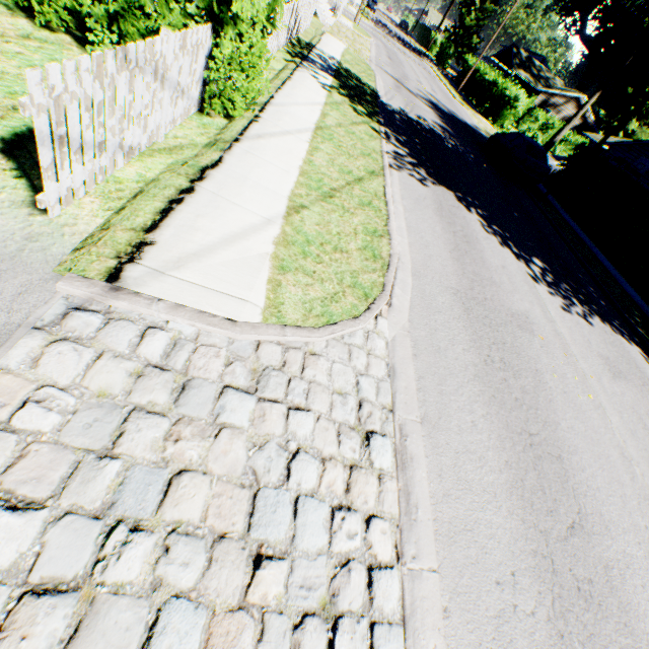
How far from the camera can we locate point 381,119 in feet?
37.3

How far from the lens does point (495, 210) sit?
11211 millimetres

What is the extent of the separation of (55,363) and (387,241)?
496 cm

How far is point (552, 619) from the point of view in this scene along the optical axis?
291 cm

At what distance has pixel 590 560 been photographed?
3.55 meters

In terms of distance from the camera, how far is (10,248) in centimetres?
276

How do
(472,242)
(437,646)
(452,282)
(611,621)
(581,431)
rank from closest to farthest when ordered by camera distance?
(437,646) < (611,621) < (581,431) < (452,282) < (472,242)

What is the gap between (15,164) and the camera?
331cm

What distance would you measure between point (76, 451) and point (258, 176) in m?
4.43

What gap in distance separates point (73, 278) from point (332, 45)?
19290mm

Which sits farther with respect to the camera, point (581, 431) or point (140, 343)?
point (581, 431)

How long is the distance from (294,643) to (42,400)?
2.28 m

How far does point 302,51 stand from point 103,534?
15.7 meters

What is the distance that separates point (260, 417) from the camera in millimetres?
2797

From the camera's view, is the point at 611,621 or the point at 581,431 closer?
the point at 611,621

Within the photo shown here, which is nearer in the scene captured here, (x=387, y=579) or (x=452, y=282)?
(x=387, y=579)

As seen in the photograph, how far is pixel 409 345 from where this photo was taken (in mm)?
4406

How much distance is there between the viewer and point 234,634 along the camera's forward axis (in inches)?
75.2

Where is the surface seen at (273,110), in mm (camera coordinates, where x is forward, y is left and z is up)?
(7223, 1140, 4774)

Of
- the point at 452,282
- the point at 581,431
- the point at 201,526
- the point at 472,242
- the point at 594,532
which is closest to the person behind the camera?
the point at 201,526

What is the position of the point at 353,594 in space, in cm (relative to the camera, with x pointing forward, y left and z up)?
(232, -21, -193)

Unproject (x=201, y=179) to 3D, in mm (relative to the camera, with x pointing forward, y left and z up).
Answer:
(4414, 1676, 1966)

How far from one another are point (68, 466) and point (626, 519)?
245 inches
